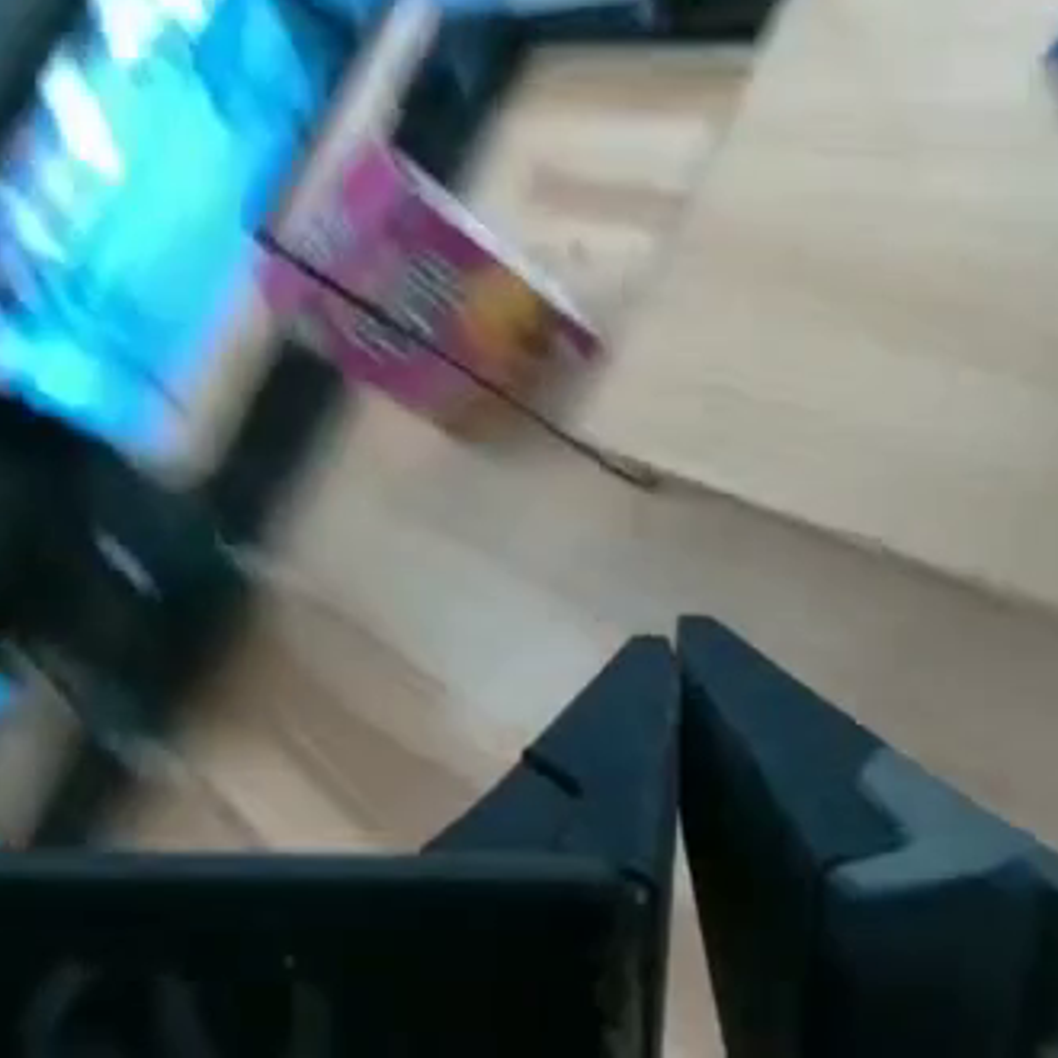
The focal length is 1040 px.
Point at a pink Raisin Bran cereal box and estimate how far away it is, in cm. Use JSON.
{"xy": [472, 338], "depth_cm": 40.7}
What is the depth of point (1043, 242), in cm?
28.2
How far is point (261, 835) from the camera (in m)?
0.462
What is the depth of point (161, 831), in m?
0.509
